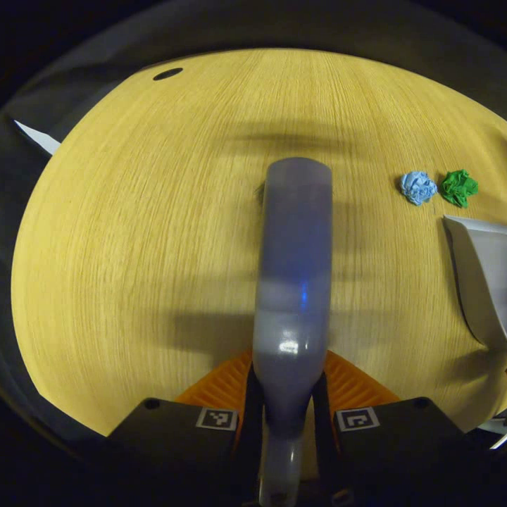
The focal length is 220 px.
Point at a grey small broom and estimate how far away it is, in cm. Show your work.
Pixel: (293, 260)
Endpoints: (253, 330), (328, 335)
Span in the image = sqrt((328 - 253)^2 + (335 - 330)^2) = 75 px
Actual span: about 3.5 cm
Depth = focal length * actual span / span in the image = 220 * 3.5 / 75 = 10.3 cm
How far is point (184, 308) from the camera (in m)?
0.143
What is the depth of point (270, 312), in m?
0.098
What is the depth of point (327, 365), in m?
0.110
